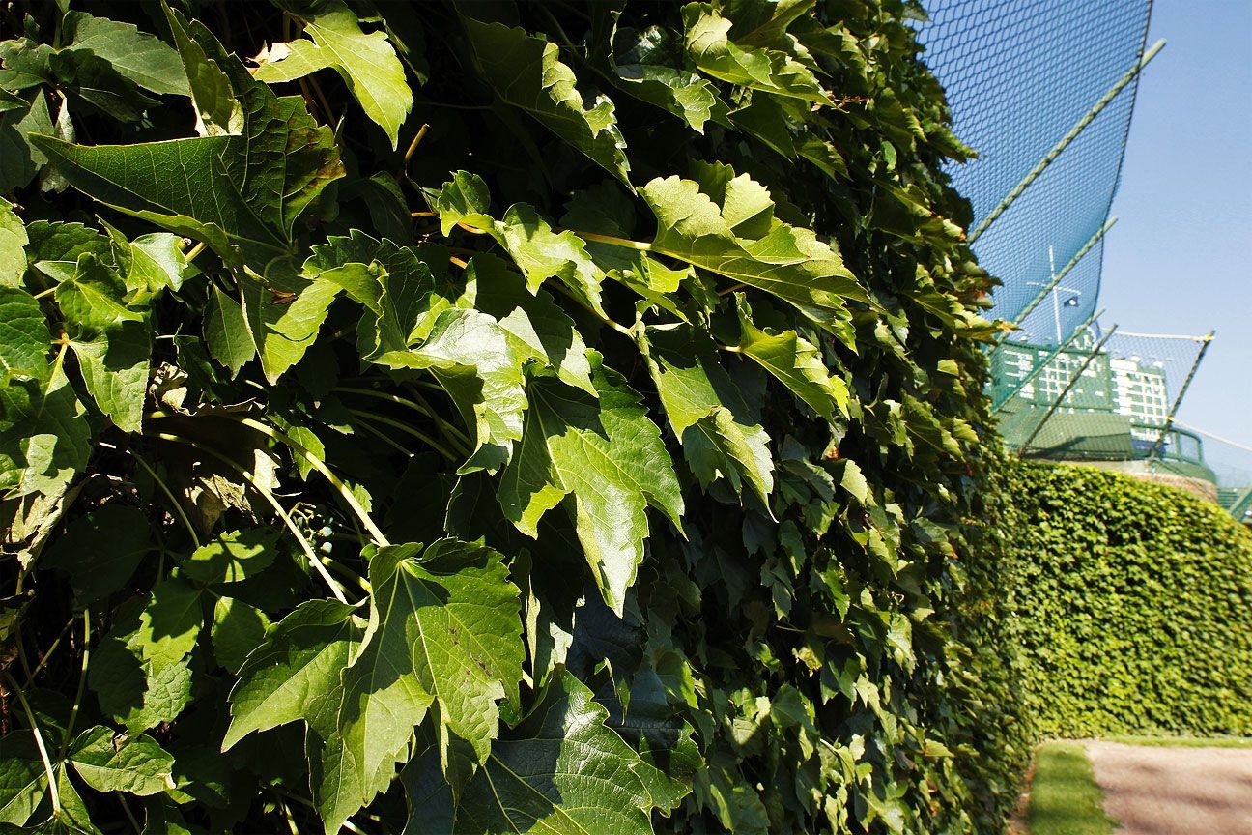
**Please tell me whether the surface at [267, 409] or the surface at [352, 682] is farther from the camera.**
surface at [267, 409]

**Please tell me whether the surface at [0, 288] or the vine stem near [278, 509] is farther from the camera.**
vine stem near [278, 509]

**what depth is the ivy leaf near [216, 168] at
Use meters.**
0.425

**Could you work out the distance between the ivy leaf near [216, 168] and the vine stem near [278, 509] (meters)?**
0.136

**Work out how far the surface at [74, 272] is from the camera's viewpoint. Use meters.**
0.411

